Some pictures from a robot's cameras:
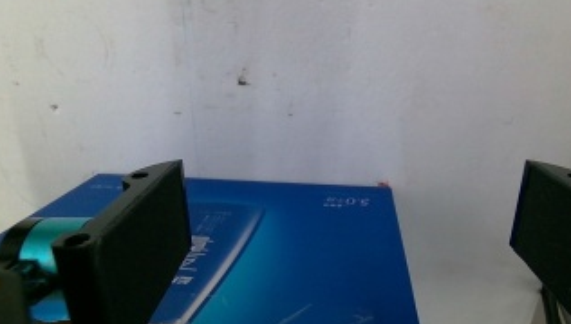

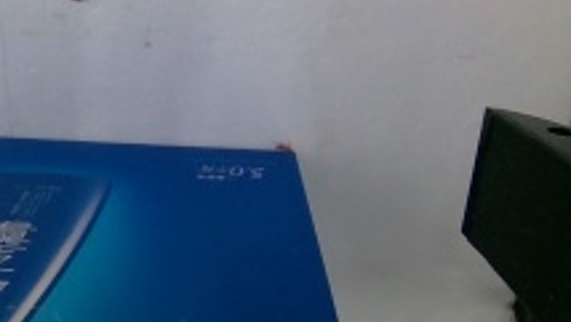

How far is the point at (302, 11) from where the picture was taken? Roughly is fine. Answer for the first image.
0.27 m

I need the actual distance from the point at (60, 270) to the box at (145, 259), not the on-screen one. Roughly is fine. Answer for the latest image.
0.03 m

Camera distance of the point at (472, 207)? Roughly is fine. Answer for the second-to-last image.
0.31 m

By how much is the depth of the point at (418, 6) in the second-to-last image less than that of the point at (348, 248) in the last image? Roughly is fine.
0.10 m

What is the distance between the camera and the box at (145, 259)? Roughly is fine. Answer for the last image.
0.22 m

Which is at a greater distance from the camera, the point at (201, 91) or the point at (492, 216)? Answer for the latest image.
The point at (201, 91)

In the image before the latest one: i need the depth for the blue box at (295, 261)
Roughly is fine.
0.22 m

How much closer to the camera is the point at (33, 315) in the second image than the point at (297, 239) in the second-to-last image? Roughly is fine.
0.06 m

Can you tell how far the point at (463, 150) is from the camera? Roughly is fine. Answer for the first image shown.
0.29 m

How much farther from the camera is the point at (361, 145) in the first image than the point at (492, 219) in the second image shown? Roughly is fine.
0.19 m

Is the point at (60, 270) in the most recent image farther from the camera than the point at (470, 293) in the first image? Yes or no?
No

